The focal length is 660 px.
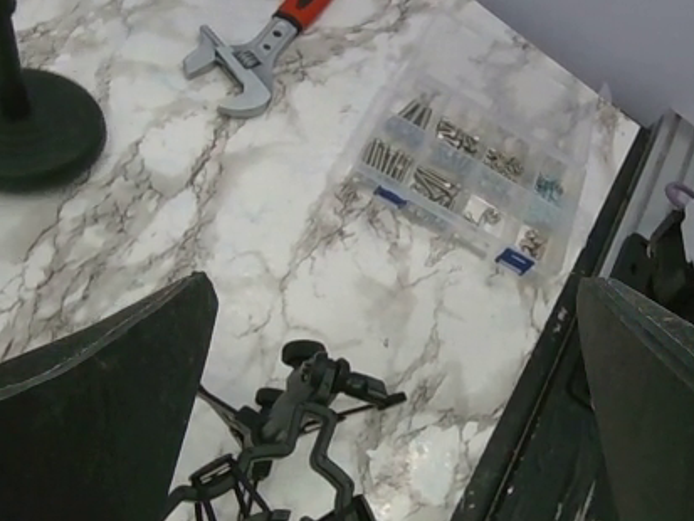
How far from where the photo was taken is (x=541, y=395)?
533 mm

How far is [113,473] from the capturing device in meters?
0.108

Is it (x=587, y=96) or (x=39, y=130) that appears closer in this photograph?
(x=39, y=130)

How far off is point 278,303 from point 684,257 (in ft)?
1.012

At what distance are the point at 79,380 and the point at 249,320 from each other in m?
0.397

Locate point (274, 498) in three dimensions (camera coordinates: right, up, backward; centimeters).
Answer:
(-4.5, -15.3, -44.6)

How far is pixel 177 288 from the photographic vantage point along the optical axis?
13.9cm

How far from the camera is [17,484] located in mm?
84

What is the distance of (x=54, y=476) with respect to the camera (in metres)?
0.092

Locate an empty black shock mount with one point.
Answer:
(281, 476)

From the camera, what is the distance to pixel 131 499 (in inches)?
4.51

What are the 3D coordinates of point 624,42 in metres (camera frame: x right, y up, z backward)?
(0.317, 0.249, -0.706)

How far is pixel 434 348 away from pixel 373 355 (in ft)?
0.168

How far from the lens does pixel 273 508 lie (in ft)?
1.454

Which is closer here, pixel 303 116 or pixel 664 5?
pixel 303 116

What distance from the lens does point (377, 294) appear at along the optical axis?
1.738 feet

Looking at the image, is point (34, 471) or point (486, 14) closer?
point (34, 471)

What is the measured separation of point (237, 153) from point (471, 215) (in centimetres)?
21.0
